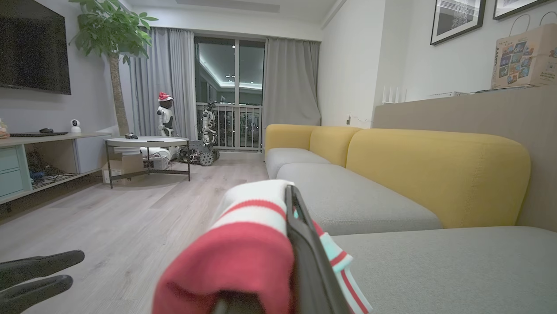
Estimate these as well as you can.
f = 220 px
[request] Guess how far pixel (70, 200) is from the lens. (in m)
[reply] around 1.771 m
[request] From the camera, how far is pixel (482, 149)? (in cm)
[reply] around 82.6 cm
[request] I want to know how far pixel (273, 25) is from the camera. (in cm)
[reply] around 366.6 cm
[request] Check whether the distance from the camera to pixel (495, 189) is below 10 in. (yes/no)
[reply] no
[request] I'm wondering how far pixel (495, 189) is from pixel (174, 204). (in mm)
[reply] around 1933 mm
